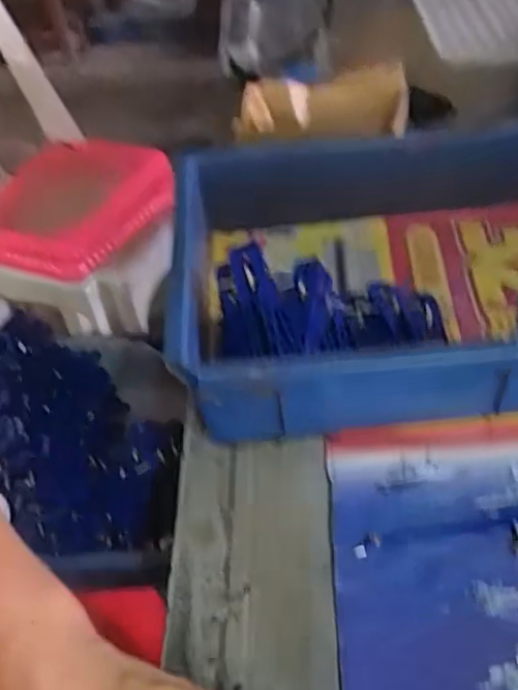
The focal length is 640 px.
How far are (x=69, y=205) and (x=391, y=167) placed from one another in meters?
0.949

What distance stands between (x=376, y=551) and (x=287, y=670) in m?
0.092

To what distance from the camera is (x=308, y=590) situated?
0.353 metres

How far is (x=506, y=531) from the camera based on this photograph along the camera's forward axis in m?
0.370

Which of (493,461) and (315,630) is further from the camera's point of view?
(493,461)

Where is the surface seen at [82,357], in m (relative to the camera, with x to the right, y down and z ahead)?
(-0.182, 0.023, 0.704)

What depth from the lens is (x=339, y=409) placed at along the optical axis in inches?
16.52

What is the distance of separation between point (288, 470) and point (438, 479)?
0.100m

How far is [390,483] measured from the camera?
40.6 centimetres

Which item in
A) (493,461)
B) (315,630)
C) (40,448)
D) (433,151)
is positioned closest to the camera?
(315,630)

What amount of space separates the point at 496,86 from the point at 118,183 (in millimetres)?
714

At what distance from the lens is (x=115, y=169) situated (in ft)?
4.461

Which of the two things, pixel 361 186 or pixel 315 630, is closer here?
pixel 315 630

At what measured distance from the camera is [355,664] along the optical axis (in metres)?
0.313

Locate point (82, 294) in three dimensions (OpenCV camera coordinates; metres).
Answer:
(-0.280, -0.062, 1.115)

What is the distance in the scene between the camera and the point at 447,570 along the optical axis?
13.99 inches

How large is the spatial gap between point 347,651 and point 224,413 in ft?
0.563

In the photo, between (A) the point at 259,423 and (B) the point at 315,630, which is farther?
(A) the point at 259,423

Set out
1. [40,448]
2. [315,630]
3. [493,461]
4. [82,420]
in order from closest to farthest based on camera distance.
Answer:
[315,630] < [493,461] < [40,448] < [82,420]

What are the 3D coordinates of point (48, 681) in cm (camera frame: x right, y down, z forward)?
(-8.5, 13.4, 23.6)

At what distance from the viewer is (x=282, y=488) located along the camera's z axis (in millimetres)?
411

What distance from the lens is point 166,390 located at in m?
0.754

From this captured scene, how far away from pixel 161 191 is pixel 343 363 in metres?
0.912
